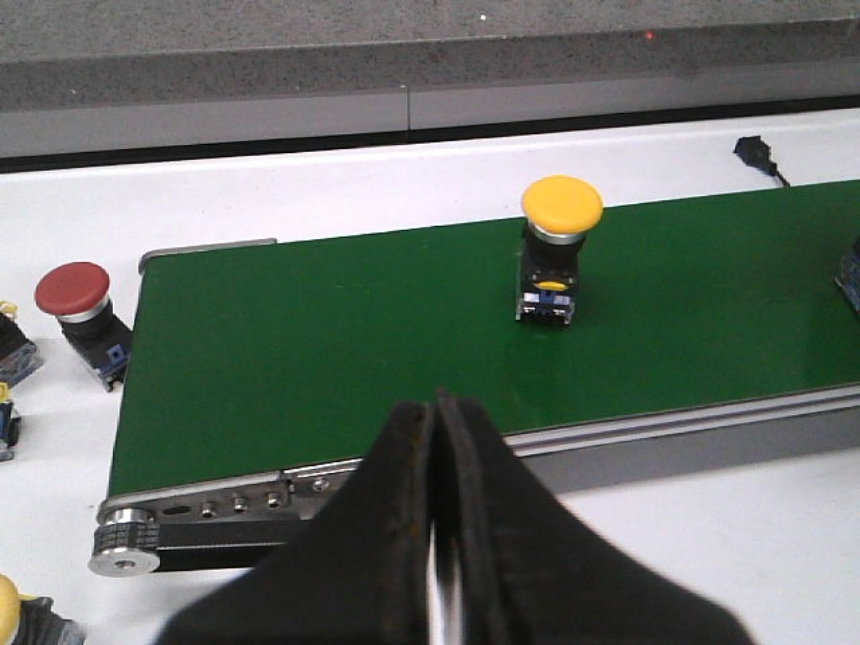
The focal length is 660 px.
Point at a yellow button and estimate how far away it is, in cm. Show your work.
Location: (562, 204)
Edge pixels: (522, 204), (601, 204)
Apparent size = 601 - 522 = 79 px
True size ≈ 3.6 cm
Distance = focal length · true size / apparent size = 660 · 3.6 / 79 = 30.1 cm
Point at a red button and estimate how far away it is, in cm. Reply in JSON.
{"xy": [73, 288], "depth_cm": 36.2}
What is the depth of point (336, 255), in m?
0.391
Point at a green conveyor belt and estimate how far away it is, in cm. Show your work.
Location: (276, 352)
Edge pixels: (129, 377), (830, 277)
Apparent size = √((830 - 129)² + (377 - 277)²) = 708 px
True size ≈ 38.5 cm
Distance = focal length · true size / apparent size = 660 · 38.5 / 708 = 35.9 cm
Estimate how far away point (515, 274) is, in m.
0.381
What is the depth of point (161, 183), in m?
0.538
